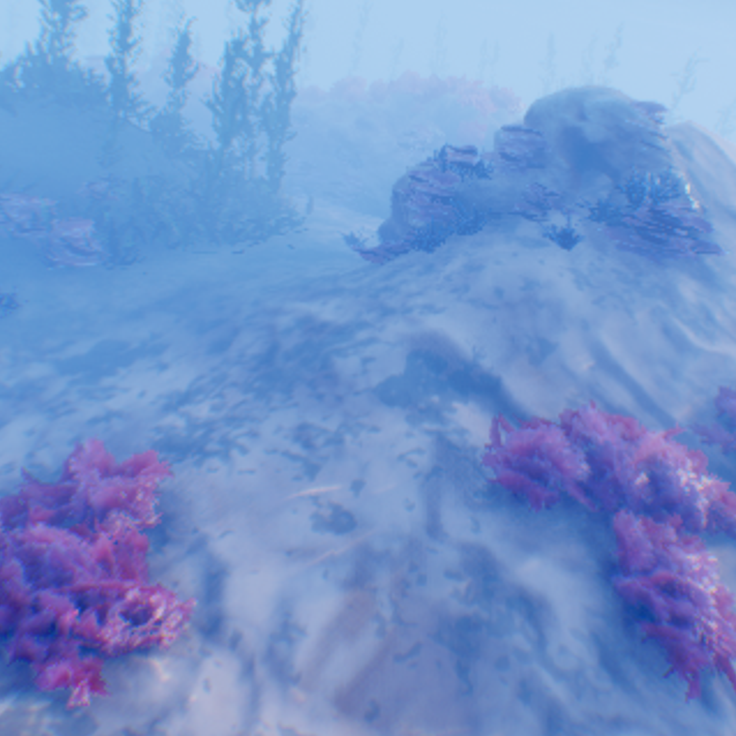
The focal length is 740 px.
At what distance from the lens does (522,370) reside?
374 inches

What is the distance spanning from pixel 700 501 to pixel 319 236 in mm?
12157

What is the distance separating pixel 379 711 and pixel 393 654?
1.49ft

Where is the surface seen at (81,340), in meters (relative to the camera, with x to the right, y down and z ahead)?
(-4.52, -0.57, 12.52)

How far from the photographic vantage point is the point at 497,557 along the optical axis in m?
7.20

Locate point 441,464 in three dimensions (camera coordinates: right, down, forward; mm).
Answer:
(823, 960, 8162)

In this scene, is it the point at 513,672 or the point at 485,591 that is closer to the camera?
the point at 513,672

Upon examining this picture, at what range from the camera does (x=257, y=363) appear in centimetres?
1070

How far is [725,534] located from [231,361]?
6.75m

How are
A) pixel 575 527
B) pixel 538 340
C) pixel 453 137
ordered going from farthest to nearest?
pixel 453 137 → pixel 538 340 → pixel 575 527

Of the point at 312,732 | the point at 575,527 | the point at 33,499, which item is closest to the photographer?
the point at 312,732

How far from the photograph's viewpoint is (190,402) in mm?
10292

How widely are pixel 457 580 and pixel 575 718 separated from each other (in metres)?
1.41

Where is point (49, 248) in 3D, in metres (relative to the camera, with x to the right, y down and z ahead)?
(-5.98, -2.40, 14.55)

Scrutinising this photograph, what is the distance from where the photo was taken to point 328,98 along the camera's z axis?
28846mm

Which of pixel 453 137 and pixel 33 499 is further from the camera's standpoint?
pixel 453 137

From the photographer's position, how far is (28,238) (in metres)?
15.2

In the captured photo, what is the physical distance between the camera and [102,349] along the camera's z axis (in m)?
12.2

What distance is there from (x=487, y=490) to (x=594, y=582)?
4.46 feet

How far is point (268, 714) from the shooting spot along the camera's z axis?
608 cm

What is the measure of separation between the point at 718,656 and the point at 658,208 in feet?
21.3

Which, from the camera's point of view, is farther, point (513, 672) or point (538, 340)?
point (538, 340)

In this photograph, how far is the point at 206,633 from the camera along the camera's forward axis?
6.74 m
